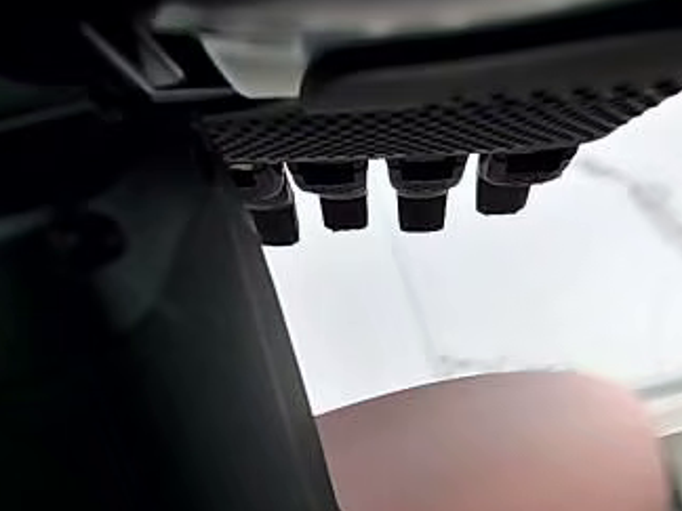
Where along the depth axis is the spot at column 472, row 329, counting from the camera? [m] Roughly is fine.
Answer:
0.41
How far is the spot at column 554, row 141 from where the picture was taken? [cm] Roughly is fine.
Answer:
8
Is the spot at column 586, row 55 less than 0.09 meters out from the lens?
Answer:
Yep
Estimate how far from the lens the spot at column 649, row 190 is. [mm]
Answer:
397
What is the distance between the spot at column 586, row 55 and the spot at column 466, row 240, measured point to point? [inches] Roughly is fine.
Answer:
15
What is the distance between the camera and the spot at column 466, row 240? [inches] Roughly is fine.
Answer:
17
